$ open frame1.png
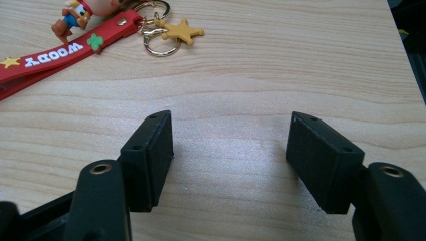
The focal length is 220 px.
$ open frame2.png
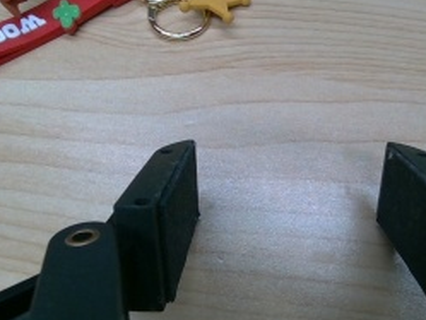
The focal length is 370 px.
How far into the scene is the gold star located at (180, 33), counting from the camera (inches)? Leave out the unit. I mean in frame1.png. 5.6
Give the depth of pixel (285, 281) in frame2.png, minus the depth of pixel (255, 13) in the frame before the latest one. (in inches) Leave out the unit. -2.4
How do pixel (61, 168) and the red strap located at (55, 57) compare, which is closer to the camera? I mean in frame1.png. pixel (61, 168)
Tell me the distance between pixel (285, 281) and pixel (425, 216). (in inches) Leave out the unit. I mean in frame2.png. 1.7
